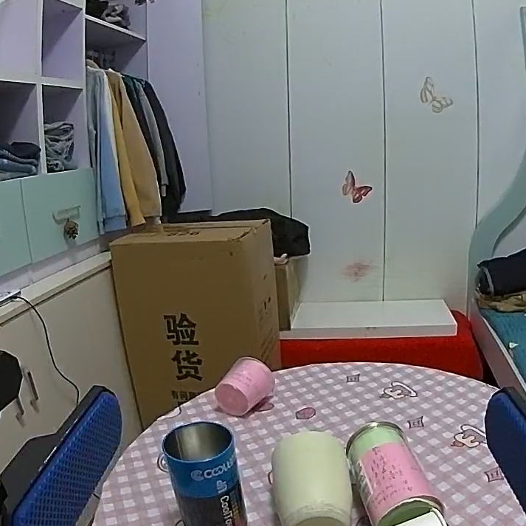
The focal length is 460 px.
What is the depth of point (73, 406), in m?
1.098
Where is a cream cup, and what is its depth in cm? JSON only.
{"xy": [310, 488], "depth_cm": 37.3}
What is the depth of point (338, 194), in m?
1.892
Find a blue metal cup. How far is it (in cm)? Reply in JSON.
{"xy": [206, 480], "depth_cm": 35.6}
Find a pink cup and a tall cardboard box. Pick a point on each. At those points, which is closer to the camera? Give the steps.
Pink cup: at (243, 386), depth ≈ 60.6 cm
Tall cardboard box: at (197, 316), depth ≈ 130.7 cm
Depths: 60.6 < 130.7
Closer to the camera: pink cup
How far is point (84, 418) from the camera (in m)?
0.093
